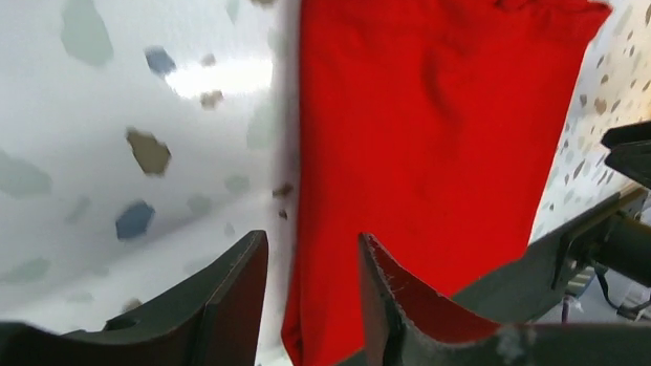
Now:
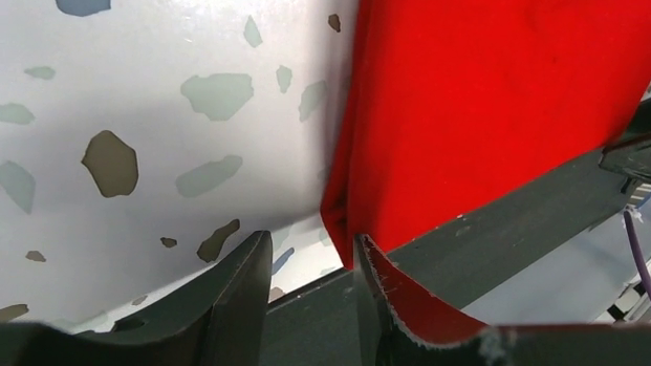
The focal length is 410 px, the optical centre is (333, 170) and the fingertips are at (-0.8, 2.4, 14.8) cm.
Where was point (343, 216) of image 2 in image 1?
[299, 338]
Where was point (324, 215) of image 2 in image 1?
[284, 339]
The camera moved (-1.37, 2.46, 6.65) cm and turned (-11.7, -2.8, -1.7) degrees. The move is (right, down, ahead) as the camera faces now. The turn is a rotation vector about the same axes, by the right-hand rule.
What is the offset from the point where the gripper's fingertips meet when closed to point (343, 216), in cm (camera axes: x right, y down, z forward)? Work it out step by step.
In image 1: (299, 338)
Lens distortion: small
Corrected for the turn = (299, 338) rotated by (11.7, 2.8, 1.7) degrees = (317, 246)
Disparity in y = 246 - 216 = 30 px
Pixels from centre = 246 - 170 = 76 px
Depth = (focal length * move down - pixels from centre * move ahead) / disparity = (410 * 2.46 - 76 * 6.65) / 30 = (1008.6 - 505.4) / 30 = 503.2 / 30 = 16.8 cm
Right of the camera = (x - centre x) * depth / focal length = (343 - 333) * 16.8 / 410 = 0.4 cm
Down from the camera = (y - centre y) * depth / focal length = (216 - 170) * 16.8 / 410 = 1.9 cm
From the fingertips = (right, down, depth) - fingertips = (0.4, 1.9, 16.8) - (-0.8, 2.4, 14.8) = (1.2, -0.5, 2.0) cm
Would closing now pinch that exact spot? no
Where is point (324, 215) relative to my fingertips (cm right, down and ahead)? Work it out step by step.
In image 1: (284, 339)
Lens distortion: small
Corrected for the turn = (284, 339) rotated by (11.7, 2.8, 1.7) degrees = (303, 246)
Disparity in y = 246 - 215 = 31 px
Pixels from centre = 246 - 170 = 76 px
Depth = (focal length * move down - pixels from centre * move ahead) / disparity = (410 * 2.46 - 76 * 6.65) / 31 = (1008.6 - 505.4) / 31 = 503.2 / 31 = 16.2 cm
Right of the camera = (x - centre x) * depth / focal length = (324 - 333) * 16.2 / 410 = -0.4 cm
Down from the camera = (y - centre y) * depth / focal length = (215 - 170) * 16.2 / 410 = 1.8 cm
From the fingertips = (right, down, depth) - fingertips = (-0.4, 1.8, 16.2) - (-0.8, 2.4, 14.8) = (0.4, -0.6, 1.4) cm
Would closing now pinch that exact spot? maybe
